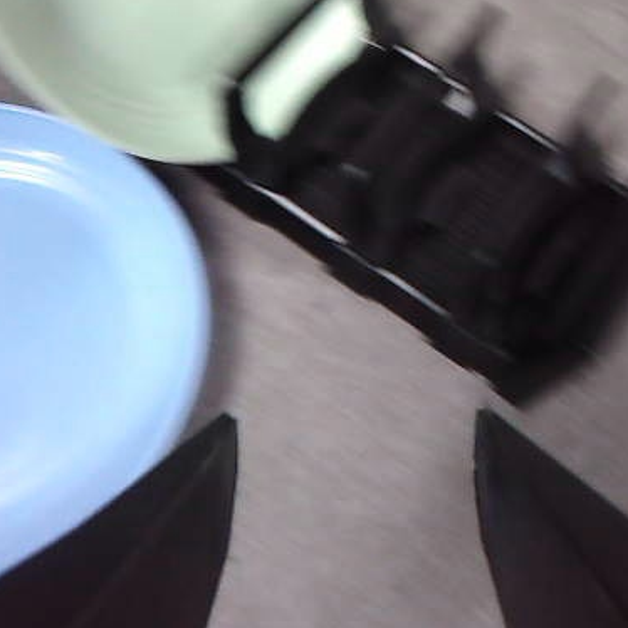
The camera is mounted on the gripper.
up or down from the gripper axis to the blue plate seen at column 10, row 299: down
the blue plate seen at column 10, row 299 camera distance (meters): 0.311
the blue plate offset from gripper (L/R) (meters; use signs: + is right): -0.141
